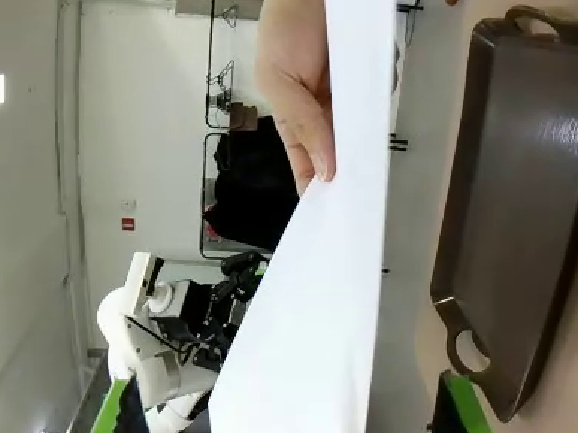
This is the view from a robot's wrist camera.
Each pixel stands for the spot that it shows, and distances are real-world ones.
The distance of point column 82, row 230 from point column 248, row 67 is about 6.5 feet.
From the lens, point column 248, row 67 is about 12.6 feet away.
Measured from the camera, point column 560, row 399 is 1.4 feet away.
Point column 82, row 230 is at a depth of 14.5 feet.
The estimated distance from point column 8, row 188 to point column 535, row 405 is 10.8 feet.
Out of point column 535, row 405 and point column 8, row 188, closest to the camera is point column 535, row 405.
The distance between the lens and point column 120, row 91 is 13.0 feet.
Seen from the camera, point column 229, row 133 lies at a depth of 12.8 feet.
